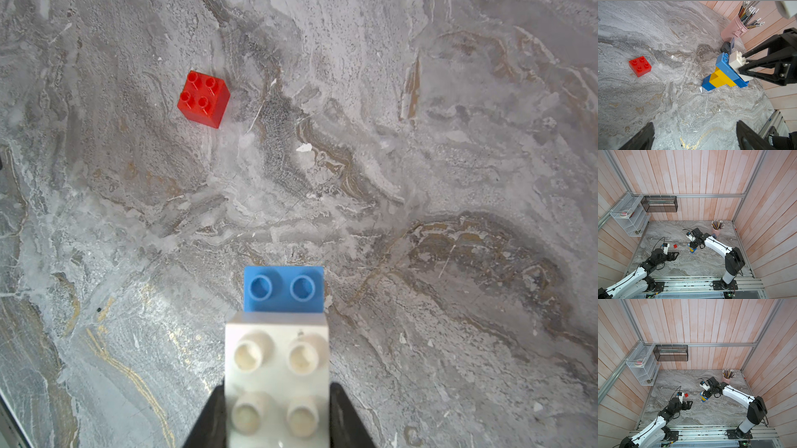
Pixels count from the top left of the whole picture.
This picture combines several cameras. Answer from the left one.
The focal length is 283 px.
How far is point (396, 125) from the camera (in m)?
0.229
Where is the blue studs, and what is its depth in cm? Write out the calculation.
Position in the image: (283, 289)
Opposite edges: (244, 290), (323, 290)
Size in the image = 323 - 244 = 79 px
Actual size ~ 2.9 cm
Distance = focal length * actual size / size in the image = 283 * 2.9 / 79 = 10.4 cm
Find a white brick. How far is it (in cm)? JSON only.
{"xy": [276, 407], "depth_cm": 8.2}
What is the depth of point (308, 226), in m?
0.230
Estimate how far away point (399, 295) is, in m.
0.216
